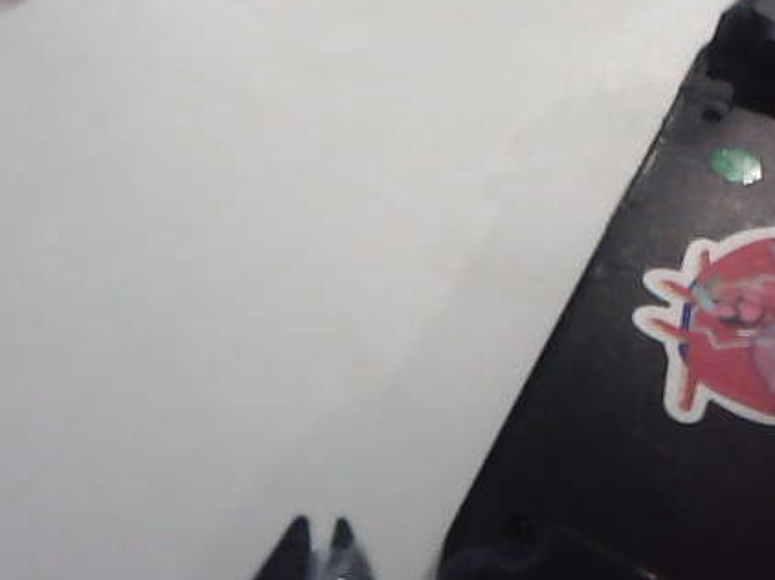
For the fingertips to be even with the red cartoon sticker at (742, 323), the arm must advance 6 centimetres.
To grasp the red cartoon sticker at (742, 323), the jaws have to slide right.
